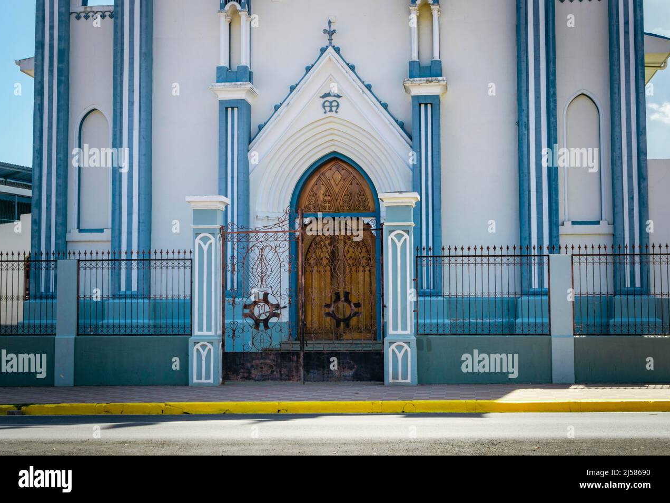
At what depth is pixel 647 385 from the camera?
40.8 ft

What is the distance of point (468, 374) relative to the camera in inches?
507

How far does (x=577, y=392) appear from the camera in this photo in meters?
11.7

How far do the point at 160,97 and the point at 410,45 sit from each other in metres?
5.42

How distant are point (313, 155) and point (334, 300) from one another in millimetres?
3097

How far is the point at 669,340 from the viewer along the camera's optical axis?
12.7m

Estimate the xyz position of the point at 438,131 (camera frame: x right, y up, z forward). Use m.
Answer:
(2.04, 2.36, 15.05)

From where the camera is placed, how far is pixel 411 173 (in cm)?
1535

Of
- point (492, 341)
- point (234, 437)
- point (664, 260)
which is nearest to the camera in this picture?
point (234, 437)

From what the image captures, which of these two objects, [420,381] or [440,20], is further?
[440,20]

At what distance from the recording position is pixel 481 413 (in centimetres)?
1051

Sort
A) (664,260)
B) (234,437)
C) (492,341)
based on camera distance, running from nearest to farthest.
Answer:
1. (234,437)
2. (492,341)
3. (664,260)

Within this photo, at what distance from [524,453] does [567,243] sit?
8.99m

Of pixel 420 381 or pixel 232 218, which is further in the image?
pixel 232 218

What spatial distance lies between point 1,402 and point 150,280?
15.7 feet

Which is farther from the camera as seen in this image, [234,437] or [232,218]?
[232,218]

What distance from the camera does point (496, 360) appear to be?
12.8m

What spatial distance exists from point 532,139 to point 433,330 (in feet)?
14.0

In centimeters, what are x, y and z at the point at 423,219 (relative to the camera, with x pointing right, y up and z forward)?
(174, 63, 1502)

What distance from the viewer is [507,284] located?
14.6 m

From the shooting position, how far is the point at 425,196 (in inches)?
590

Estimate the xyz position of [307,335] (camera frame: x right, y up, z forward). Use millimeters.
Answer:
(-558, -1695, 15429)
